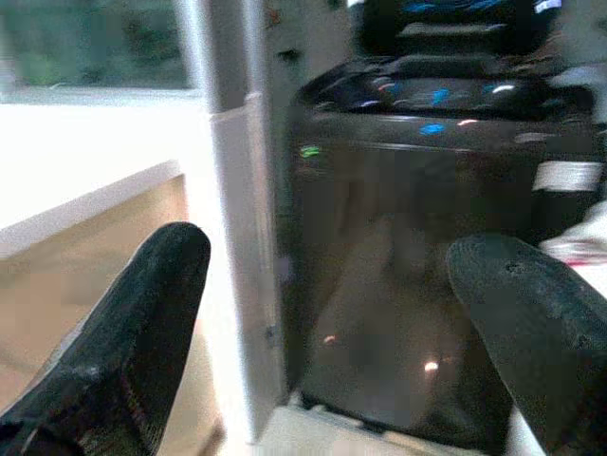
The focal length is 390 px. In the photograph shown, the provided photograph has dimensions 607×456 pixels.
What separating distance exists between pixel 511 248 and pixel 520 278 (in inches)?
0.41

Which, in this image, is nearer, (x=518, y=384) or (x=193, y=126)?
(x=518, y=384)

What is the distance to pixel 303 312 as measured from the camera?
868mm

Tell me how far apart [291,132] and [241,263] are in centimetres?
26.3

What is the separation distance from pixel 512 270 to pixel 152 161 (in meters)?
0.575

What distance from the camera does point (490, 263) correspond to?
86 millimetres

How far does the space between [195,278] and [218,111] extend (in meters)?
0.557

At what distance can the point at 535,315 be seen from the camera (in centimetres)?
7.1

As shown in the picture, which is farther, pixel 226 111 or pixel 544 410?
pixel 226 111

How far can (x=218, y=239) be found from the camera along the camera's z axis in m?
0.687

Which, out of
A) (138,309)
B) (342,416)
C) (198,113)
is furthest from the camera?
(342,416)

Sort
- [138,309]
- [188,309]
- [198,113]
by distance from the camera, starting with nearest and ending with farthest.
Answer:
[138,309] < [188,309] < [198,113]

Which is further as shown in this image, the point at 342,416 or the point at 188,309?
the point at 342,416

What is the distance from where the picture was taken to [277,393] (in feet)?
3.172

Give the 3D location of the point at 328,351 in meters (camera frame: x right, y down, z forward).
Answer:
(0.059, 0.297, 0.891)

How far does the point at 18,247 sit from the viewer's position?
426mm

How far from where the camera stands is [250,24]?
59.3 centimetres

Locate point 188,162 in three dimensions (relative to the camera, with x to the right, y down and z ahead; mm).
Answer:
(-190, -100, 635)

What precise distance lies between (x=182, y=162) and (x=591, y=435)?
24.72 inches

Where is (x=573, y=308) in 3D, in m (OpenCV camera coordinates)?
(0.046, 0.014, 0.065)

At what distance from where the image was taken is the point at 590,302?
0.065 m

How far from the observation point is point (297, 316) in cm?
87.9

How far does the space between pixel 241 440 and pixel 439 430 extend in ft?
1.552
